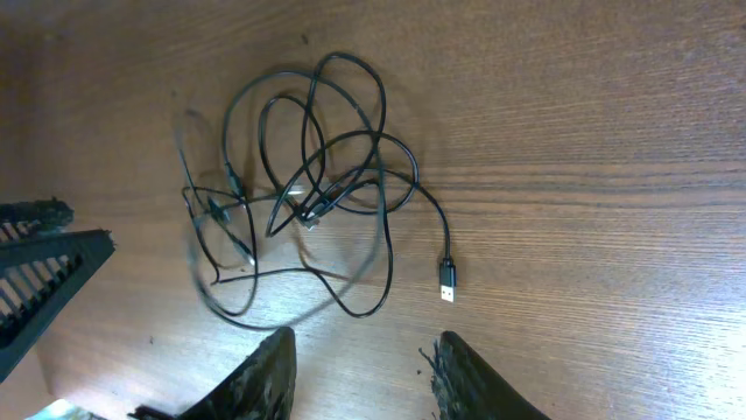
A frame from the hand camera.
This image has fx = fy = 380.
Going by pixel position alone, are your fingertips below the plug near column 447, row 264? Yes
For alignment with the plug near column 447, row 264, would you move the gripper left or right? Right
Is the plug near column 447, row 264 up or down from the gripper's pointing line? Down
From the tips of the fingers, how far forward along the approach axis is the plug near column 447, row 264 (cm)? 18.9 cm
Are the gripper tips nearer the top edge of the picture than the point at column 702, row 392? Yes
